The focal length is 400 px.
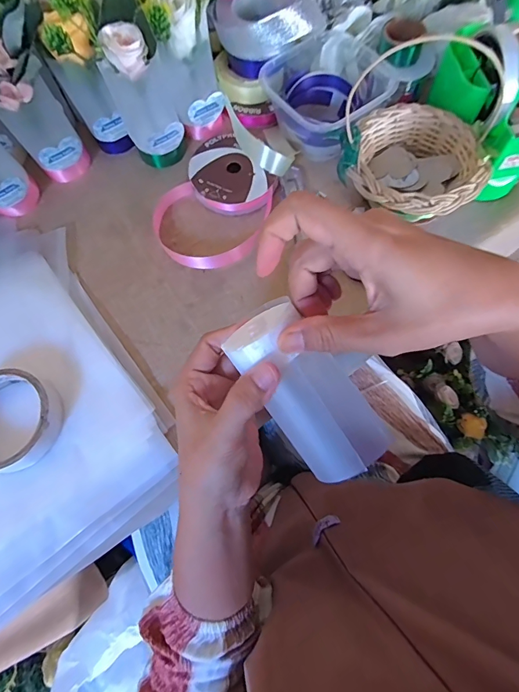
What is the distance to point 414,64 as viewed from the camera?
423mm

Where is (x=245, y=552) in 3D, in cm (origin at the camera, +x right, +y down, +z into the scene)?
(-1.0, 14.7, 28.3)

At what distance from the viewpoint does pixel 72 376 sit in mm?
365

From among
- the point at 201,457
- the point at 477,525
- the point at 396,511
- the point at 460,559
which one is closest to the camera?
the point at 201,457

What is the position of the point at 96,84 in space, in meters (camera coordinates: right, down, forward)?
(-0.167, -0.267, 0.404)

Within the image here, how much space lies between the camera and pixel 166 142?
1.394 feet

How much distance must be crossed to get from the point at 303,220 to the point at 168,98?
32.1 cm

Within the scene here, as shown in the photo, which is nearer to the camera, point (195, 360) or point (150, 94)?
point (195, 360)

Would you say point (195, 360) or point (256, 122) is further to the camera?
point (256, 122)

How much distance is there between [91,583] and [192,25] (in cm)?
80.0

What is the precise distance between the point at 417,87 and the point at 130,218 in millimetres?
343

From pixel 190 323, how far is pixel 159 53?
0.255 metres

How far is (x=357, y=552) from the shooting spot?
12.71 inches

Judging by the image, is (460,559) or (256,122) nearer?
(460,559)

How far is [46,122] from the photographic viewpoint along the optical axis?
0.408 m

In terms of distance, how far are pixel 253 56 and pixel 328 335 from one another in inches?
14.84

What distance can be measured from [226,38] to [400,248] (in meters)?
0.374

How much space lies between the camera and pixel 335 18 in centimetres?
42.3

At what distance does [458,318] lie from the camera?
0.641ft

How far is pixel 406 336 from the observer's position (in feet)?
0.662

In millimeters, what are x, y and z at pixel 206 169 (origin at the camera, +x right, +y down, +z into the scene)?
(-57, -189, 425)

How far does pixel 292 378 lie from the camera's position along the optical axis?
0.233 meters

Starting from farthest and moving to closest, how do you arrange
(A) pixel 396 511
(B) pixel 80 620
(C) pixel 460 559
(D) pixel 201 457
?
(B) pixel 80 620 > (A) pixel 396 511 > (C) pixel 460 559 > (D) pixel 201 457
